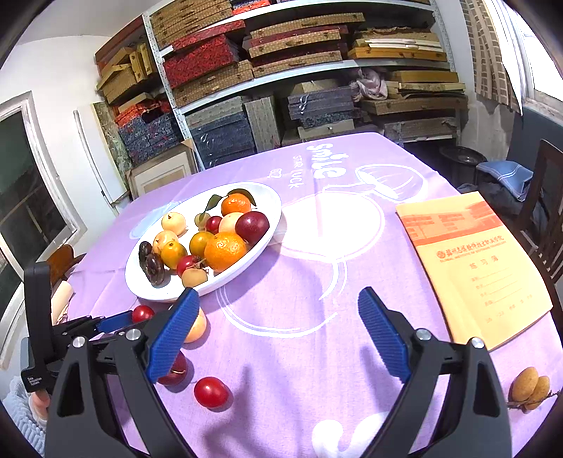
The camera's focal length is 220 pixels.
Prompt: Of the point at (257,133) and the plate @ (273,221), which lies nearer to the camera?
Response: The plate @ (273,221)

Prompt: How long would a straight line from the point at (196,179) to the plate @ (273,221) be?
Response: 49.7 cm

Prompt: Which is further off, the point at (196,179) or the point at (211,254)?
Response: The point at (196,179)

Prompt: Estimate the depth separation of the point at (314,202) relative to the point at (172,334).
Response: 25.7 cm

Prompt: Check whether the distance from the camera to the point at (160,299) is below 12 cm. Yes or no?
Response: No

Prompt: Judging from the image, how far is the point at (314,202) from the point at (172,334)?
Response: 29.1 cm

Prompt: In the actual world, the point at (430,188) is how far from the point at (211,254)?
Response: 32.9 cm

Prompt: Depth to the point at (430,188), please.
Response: 27.4 cm

